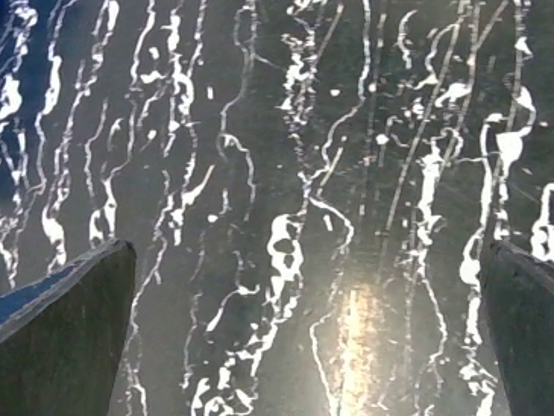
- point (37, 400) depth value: 100 mm
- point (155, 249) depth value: 455 mm
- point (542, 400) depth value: 108 mm
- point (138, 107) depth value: 480 mm
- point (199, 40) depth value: 461 mm
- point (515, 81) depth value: 346 mm
